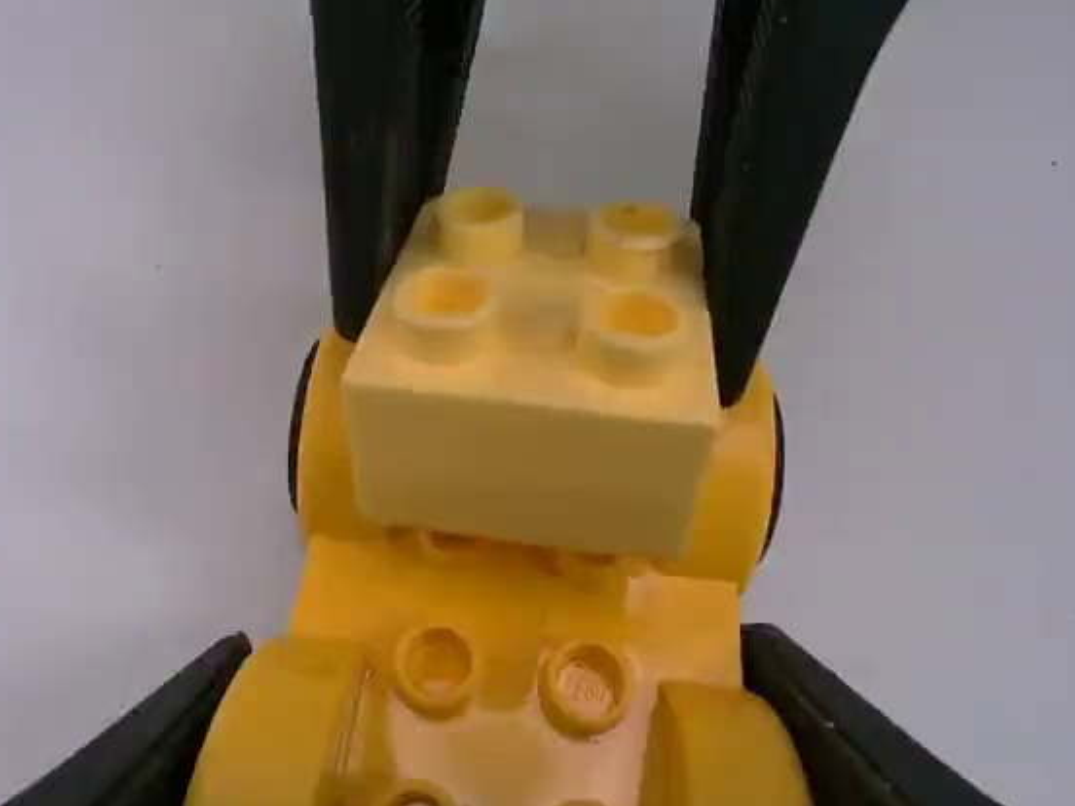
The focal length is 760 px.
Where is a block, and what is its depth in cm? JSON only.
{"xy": [528, 388], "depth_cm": 6.7}
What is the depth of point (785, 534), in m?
0.11
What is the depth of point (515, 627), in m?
0.08
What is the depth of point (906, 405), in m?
0.12
